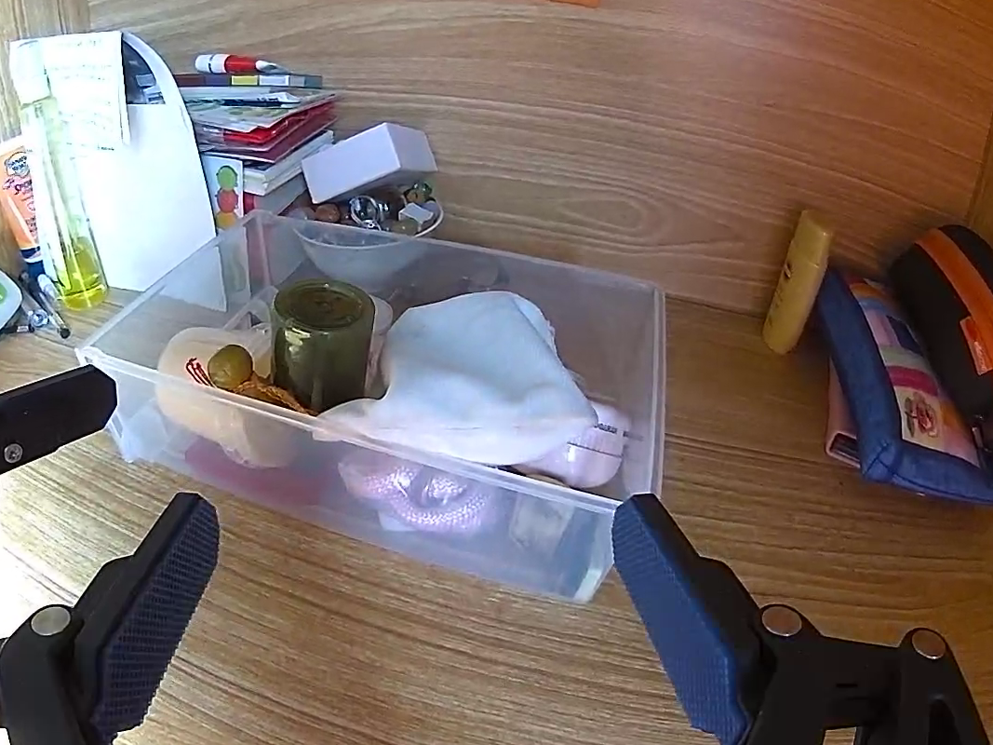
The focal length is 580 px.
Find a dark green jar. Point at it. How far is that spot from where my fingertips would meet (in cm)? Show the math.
Where the fingertips would meet: at (417, 511), depth ≈ 12.9 cm
Dark green jar: at (320, 319), depth ≈ 22.6 cm
Ahead = object depth - fingertip depth = 22.6 - 12.9 = 9.7 cm
Right of the fingertips ≈ -3.8 cm
Down from the fingertips ≈ -5.0 cm
Straight-line distance = √(ahead² + right² + down²) = √(9.7² + (-3.8)² + (-5.0)²) = 11.6 cm
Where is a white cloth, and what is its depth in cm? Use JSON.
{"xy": [480, 386], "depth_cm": 18.5}
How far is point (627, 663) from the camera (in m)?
0.199
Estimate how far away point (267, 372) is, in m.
0.239
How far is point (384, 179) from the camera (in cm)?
37.6
